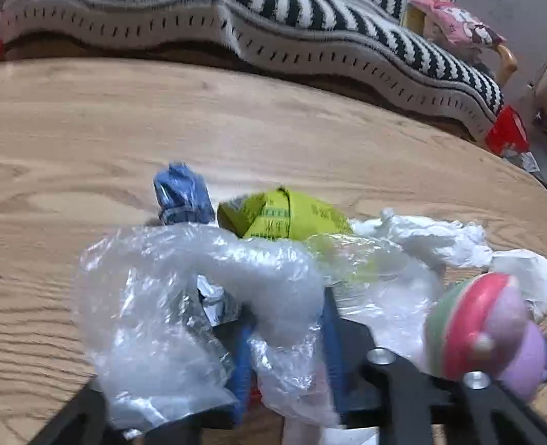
What distance separates the spot at <86, 233> from the camera? Measure in mm. Digits only.
169

how about the spot at <437, 156>, is it farther than 200 mm from the camera
Yes

Distance of the spot at <531, 225> from camera < 170 mm?
No

For this image, determine the depth of the spot at <67, 273>. Measure in mm. Digits only.
150

